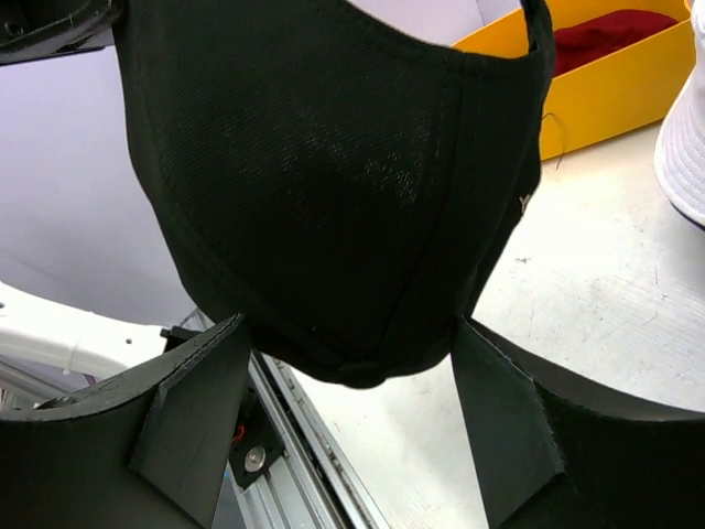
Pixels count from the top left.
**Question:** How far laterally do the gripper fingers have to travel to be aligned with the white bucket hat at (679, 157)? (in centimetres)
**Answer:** Should be 25.0 cm right.

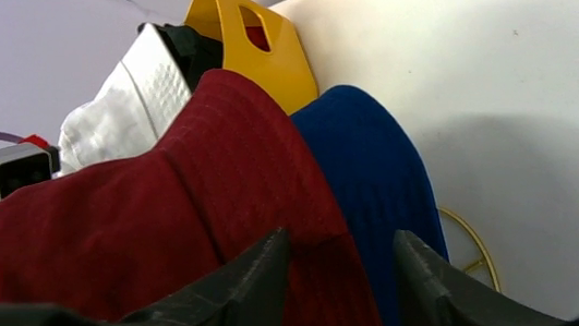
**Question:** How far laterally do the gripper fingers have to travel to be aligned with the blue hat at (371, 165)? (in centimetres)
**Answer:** Should be 1.6 cm right.

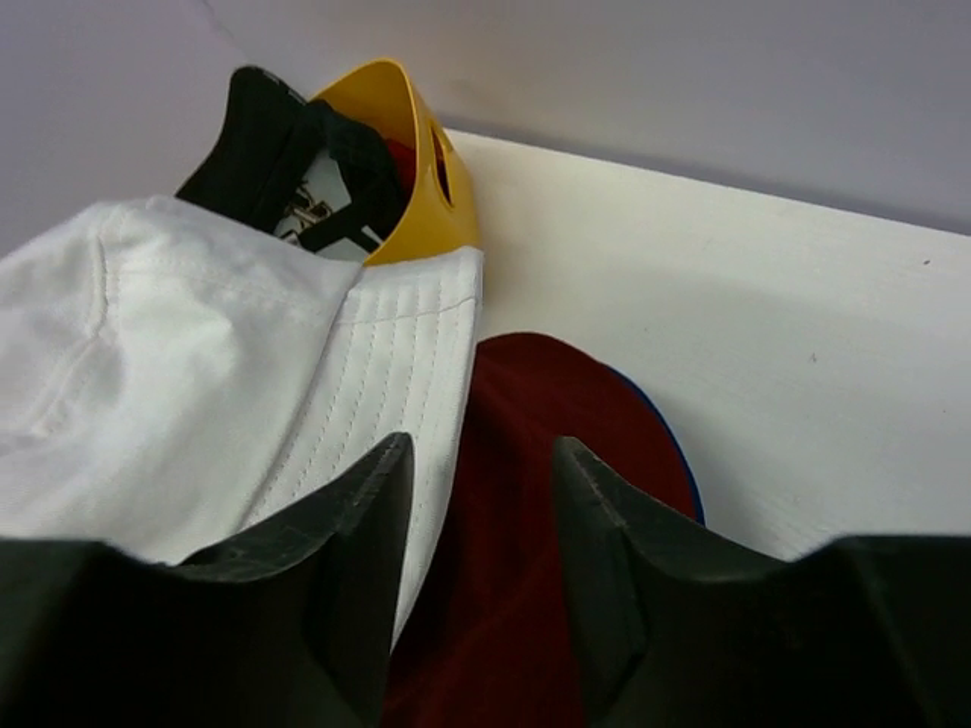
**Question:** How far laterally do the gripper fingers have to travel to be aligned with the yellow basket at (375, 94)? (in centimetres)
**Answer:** Should be 8.4 cm left.

